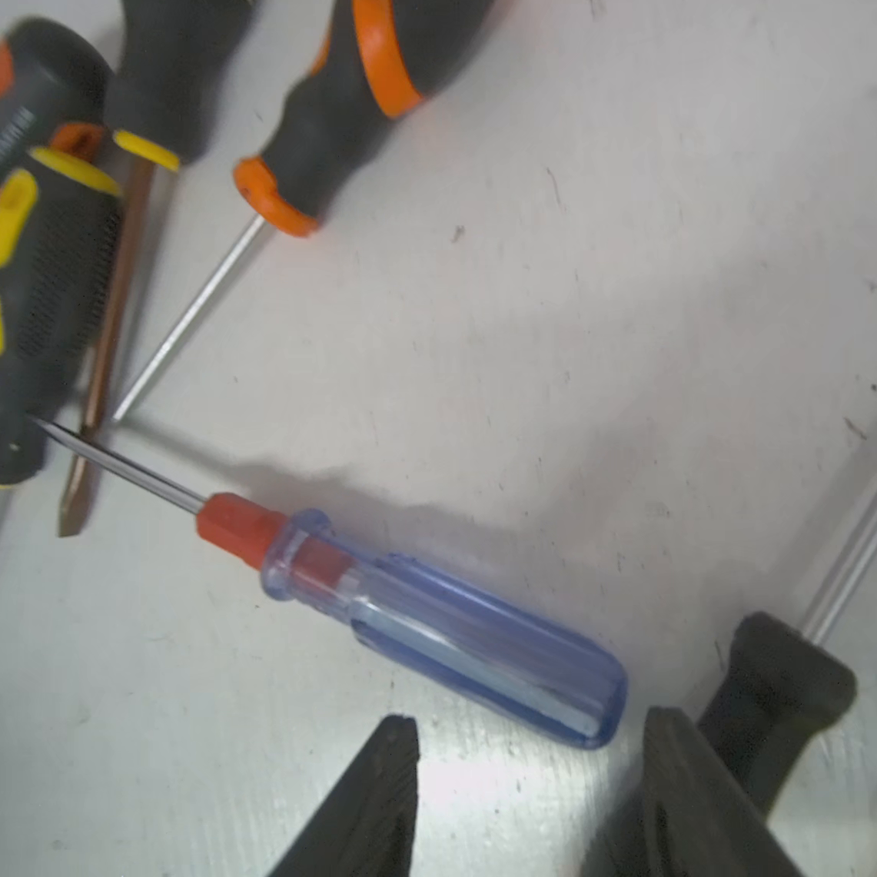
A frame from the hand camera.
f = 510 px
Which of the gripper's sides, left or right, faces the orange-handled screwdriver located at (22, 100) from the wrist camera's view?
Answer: Left
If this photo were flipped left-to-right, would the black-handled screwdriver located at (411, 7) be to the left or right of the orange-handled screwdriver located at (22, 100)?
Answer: Left
